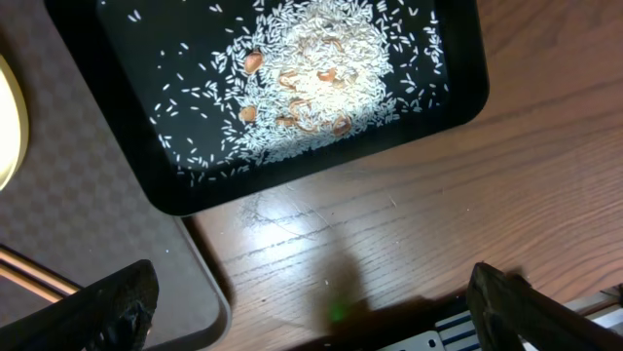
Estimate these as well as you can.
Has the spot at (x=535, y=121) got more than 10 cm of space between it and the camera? yes
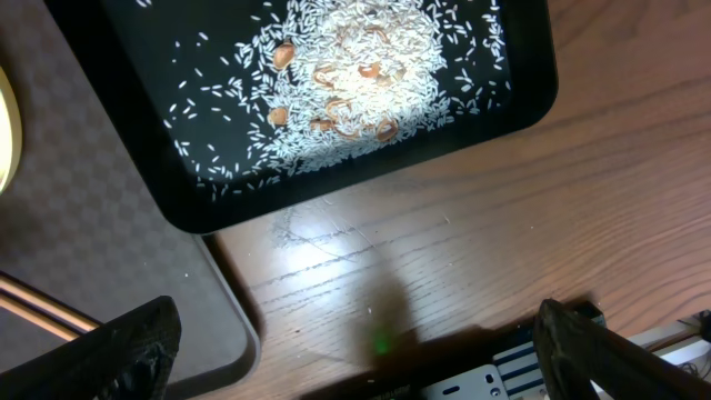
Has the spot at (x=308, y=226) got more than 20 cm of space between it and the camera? yes
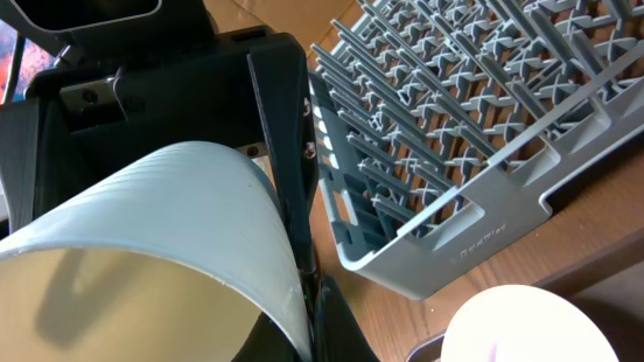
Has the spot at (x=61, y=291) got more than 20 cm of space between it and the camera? no
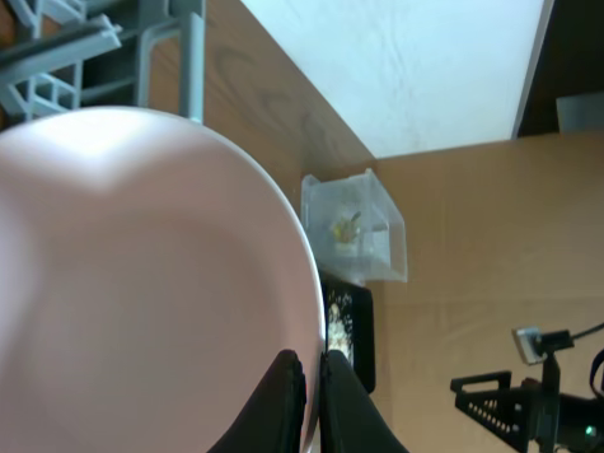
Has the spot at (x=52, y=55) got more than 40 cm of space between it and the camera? no
